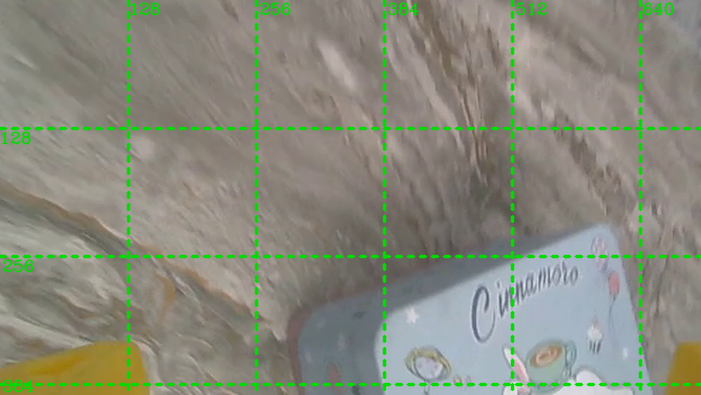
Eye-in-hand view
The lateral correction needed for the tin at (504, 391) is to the right.
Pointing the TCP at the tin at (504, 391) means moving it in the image down.
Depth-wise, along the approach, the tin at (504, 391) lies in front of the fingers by 10.3 centimeters.
